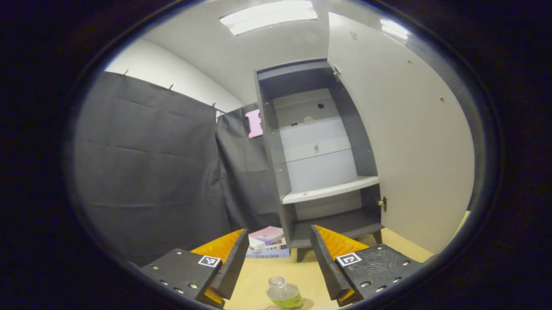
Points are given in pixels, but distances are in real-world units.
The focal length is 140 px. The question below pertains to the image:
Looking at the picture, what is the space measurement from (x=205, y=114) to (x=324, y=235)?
1.58 meters

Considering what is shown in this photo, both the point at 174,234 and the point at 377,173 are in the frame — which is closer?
the point at 377,173

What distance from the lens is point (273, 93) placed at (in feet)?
2.52

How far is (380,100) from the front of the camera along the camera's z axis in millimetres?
274

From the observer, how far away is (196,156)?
41.83 inches

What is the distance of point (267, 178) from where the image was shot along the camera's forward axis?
1.12m

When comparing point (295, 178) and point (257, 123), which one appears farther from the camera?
point (257, 123)

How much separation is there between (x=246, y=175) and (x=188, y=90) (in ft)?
5.08

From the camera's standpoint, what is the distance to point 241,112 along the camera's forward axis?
142.6cm

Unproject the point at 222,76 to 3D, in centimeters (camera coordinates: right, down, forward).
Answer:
(-97.6, -171.1, 202.5)

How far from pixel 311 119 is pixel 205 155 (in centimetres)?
96.7

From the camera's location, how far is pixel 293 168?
2.519 ft

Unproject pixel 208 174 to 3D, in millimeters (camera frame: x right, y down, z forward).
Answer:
(-588, 170, 1111)

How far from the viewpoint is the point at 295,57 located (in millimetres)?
1757

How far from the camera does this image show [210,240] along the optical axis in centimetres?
83.4

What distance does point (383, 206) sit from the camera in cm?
35.5

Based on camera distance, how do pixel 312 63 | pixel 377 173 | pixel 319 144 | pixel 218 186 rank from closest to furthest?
pixel 377 173 → pixel 312 63 → pixel 319 144 → pixel 218 186

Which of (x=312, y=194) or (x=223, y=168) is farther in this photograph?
(x=223, y=168)

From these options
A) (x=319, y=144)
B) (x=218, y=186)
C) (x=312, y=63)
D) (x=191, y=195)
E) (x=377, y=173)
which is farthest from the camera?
(x=218, y=186)

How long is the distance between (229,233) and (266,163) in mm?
784

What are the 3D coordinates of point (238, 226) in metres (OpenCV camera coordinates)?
(-0.321, 0.691, 1.046)

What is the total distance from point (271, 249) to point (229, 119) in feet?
4.67

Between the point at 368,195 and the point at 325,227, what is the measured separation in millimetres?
266
